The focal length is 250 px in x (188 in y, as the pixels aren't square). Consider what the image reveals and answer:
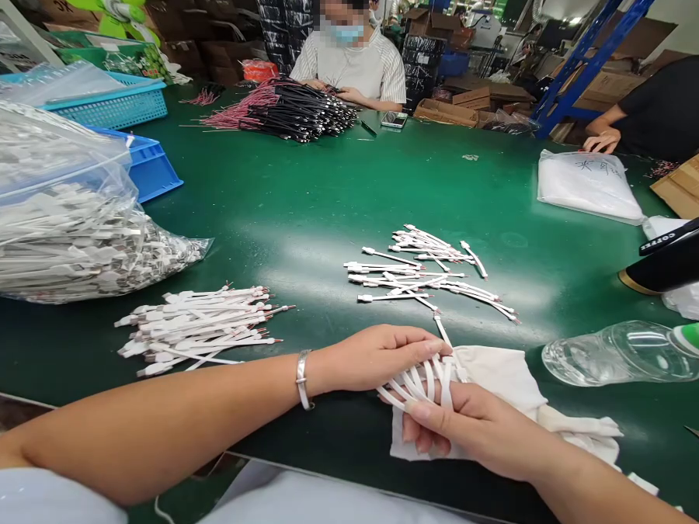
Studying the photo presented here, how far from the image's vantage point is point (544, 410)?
0.234 m

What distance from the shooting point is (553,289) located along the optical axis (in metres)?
0.354

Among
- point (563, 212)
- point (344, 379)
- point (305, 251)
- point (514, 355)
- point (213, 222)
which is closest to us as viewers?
point (344, 379)

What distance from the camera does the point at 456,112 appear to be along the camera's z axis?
1.687 metres

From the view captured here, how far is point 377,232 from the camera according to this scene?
1.413 feet

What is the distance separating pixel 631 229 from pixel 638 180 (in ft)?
1.255

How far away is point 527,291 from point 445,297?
0.138 m

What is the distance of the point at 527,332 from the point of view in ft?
0.981

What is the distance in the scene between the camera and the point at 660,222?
437 millimetres

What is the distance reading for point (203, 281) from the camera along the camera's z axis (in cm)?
35.7

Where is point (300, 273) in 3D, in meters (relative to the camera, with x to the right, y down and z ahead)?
(-0.068, 0.022, 0.365)

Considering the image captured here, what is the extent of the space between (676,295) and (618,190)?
0.381 m

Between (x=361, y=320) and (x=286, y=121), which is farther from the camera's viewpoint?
(x=286, y=121)

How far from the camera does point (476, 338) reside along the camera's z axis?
0.967 feet

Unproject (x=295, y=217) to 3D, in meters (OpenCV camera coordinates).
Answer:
(-0.094, -0.107, 0.457)

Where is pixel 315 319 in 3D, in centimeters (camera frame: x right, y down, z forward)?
(-4.0, 9.5, 31.7)

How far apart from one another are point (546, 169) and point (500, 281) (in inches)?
21.16

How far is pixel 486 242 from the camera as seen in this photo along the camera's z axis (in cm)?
42.2

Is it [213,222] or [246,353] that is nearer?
[246,353]

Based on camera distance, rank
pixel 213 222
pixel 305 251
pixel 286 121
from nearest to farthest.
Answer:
1. pixel 305 251
2. pixel 213 222
3. pixel 286 121

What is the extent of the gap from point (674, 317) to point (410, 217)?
0.479m

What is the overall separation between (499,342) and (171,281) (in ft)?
1.450

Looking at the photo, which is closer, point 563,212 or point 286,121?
point 563,212
